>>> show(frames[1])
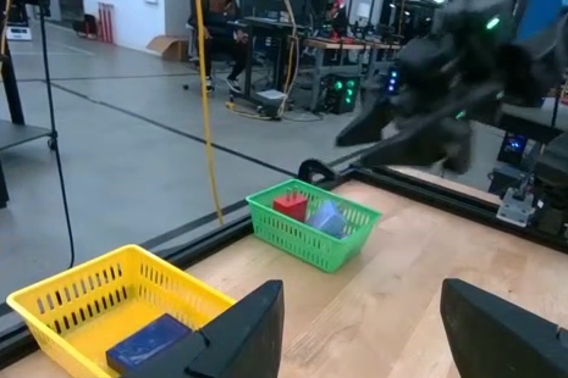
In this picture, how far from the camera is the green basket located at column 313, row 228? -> around 18.9 inches
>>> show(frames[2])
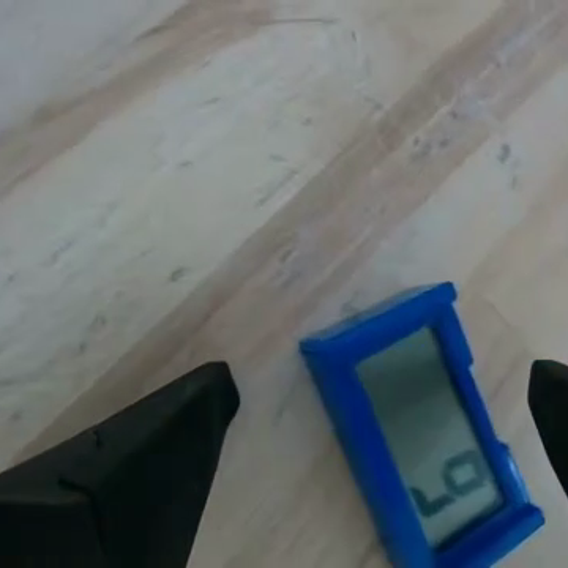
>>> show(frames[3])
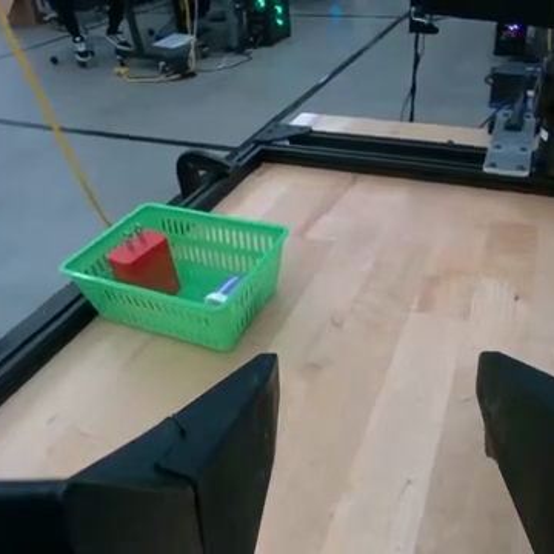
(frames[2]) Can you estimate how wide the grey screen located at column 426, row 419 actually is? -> around 0.7 inches
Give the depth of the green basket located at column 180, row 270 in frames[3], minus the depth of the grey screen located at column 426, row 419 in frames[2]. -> 14.4 inches
